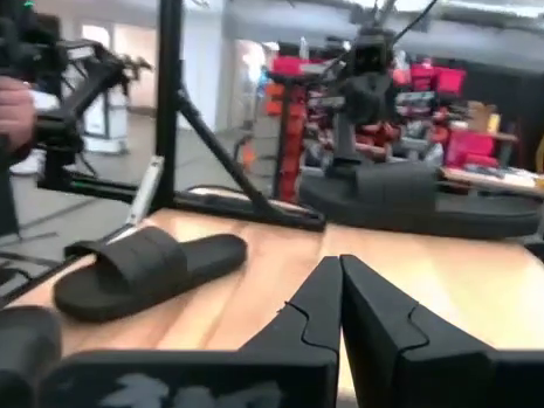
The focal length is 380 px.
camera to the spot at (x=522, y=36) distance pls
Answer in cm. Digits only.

412.8

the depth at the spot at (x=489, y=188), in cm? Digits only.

201.9

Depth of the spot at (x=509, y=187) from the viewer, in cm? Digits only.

197.7

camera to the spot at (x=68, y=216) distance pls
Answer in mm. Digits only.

2832

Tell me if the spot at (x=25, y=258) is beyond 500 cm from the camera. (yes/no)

No

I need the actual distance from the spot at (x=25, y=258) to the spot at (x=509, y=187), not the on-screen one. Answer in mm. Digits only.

2719

